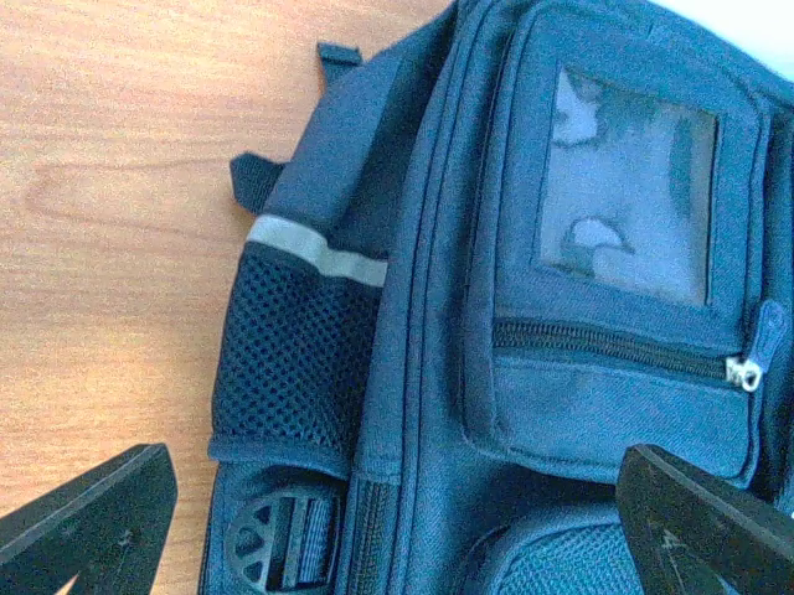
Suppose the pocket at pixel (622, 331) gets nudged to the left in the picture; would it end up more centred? Yes.
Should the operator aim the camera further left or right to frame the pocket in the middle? Right.
